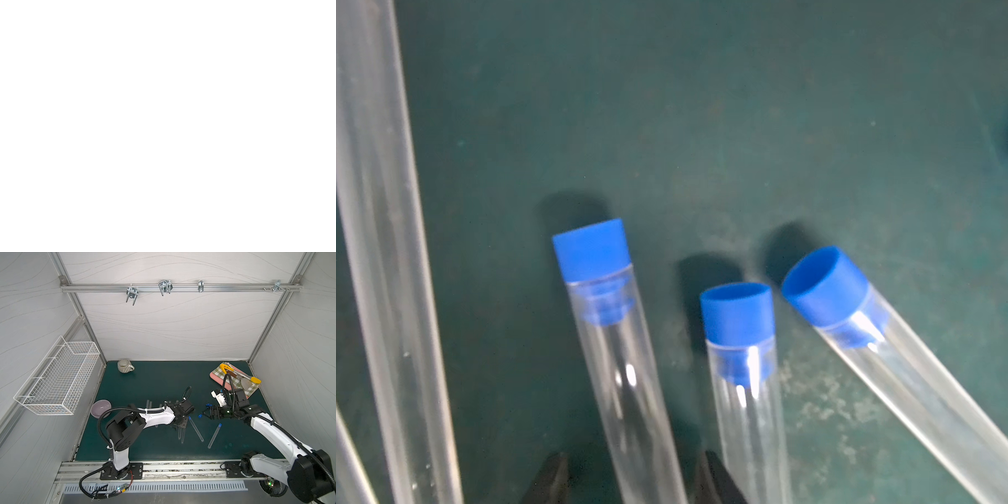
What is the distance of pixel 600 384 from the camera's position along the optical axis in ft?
0.28

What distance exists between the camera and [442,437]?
0.08 m

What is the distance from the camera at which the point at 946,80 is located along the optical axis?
0.307 feet

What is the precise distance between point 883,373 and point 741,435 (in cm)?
3.9

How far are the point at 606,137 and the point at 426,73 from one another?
0.04 meters

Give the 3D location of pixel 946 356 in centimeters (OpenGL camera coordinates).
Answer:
(6.9, -2.5, -10.0)

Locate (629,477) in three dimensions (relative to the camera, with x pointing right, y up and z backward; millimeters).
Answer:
(-11, -53, -89)

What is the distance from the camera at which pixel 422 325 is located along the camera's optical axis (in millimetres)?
80

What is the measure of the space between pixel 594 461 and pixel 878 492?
0.248 ft

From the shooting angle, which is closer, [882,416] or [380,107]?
[380,107]

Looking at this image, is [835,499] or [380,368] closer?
[380,368]

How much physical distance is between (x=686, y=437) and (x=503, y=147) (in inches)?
3.07

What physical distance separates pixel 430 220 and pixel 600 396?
55 mm

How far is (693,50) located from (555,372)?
75 millimetres

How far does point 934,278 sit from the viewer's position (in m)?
0.10

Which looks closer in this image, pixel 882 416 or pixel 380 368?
pixel 380 368

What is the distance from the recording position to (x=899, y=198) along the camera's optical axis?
0.09 meters

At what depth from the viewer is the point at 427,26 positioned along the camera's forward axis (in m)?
0.07

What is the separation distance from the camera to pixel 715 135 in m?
0.09

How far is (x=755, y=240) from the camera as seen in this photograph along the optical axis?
90mm

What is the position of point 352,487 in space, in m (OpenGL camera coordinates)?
(-0.078, -0.054, -0.080)
